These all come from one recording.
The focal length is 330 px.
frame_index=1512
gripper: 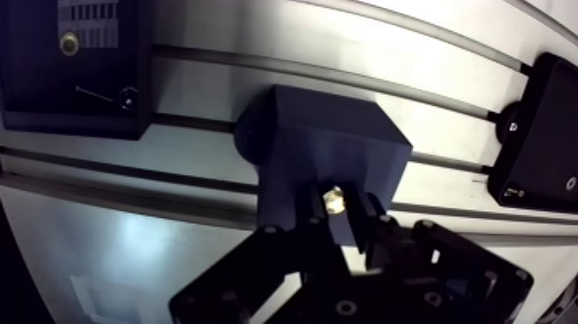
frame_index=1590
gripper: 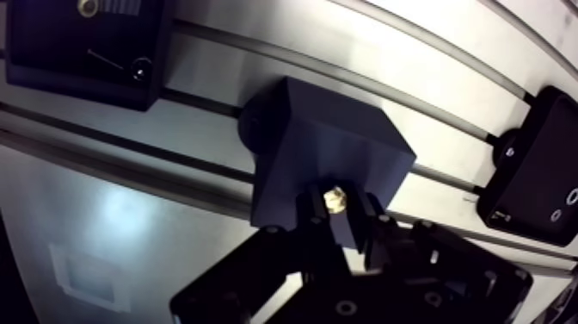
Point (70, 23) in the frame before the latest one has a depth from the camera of 18.1 cm.
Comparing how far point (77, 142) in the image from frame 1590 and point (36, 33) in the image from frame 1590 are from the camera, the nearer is point (36, 33) in the image from frame 1590.
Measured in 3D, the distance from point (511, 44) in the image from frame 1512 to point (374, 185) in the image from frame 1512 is 17.4 cm.
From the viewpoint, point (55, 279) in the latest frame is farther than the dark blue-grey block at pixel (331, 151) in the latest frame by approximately 15.0 cm.
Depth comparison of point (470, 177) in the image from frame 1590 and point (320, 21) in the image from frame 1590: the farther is point (470, 177) in the image from frame 1590.
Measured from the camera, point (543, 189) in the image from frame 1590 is 26.7 cm away.
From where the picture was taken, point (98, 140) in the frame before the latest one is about 23.4 cm away.
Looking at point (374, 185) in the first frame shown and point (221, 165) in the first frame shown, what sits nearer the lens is point (374, 185) in the first frame shown.
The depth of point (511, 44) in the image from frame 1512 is 20.2 cm.
